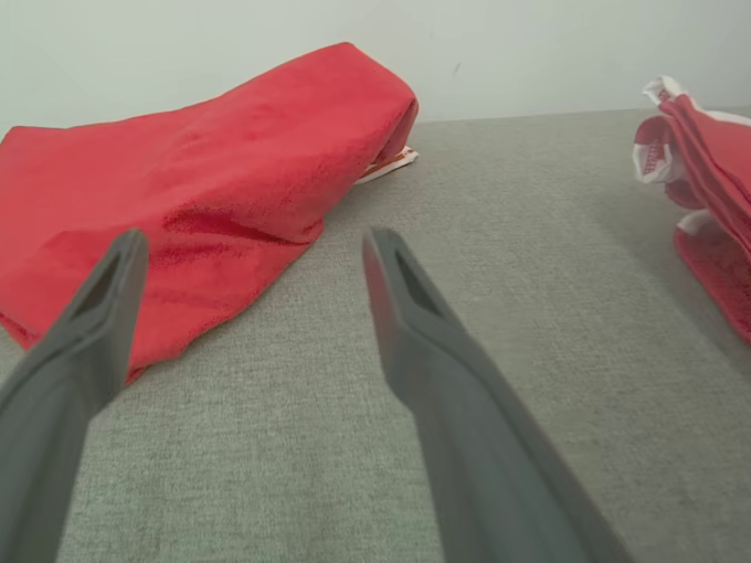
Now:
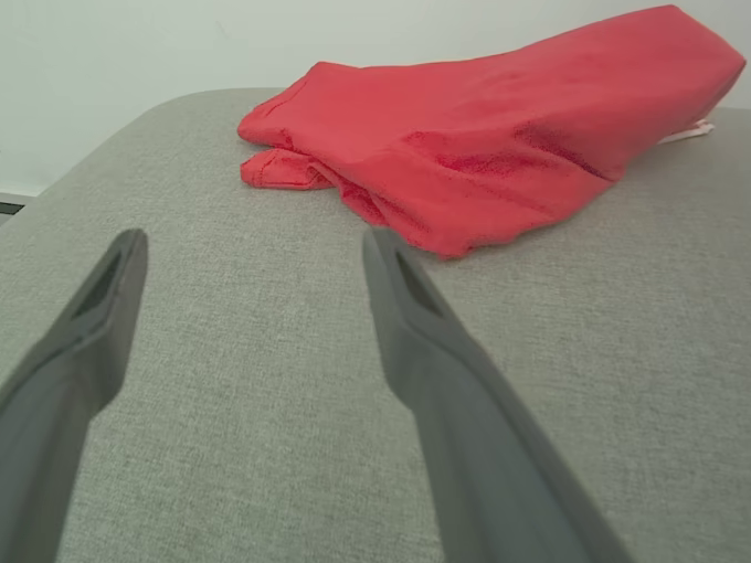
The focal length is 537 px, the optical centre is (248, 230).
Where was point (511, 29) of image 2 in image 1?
[240, 64]
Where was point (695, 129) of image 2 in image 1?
[397, 161]
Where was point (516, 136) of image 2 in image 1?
[169, 226]
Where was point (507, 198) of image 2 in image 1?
[170, 300]
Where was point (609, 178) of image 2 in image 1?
[300, 242]
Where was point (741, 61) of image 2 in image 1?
[411, 98]
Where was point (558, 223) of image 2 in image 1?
[245, 309]
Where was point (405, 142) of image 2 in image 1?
[46, 248]
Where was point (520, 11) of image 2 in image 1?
[245, 45]
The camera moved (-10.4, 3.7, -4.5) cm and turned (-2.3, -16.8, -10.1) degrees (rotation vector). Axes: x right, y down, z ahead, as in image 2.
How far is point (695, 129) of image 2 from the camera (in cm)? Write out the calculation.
Same point in image 1: (397, 161)
Lens distortion: too large to triangulate
Depth ≈ 36.2 cm
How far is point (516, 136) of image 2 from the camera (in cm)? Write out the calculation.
Same point in image 1: (169, 226)
Lens distortion: small
Without the rotation = (169, 226) rotated by (2.3, 16.8, 10.1) degrees = (331, 205)
Parallax in x = 331 − 516 = -185 px
Pixels from centre = 331 − 248 = 83 px
Depth = (focal length × move right − pixels from centre × move ahead) ÷ parallax = (537 × (-10.4) − 83 × (-4.5)) ÷ (-185) = (-5584.8 − (-373.5)) ÷ (-185) = -5211.3 ÷ (-185) = 28.2 cm
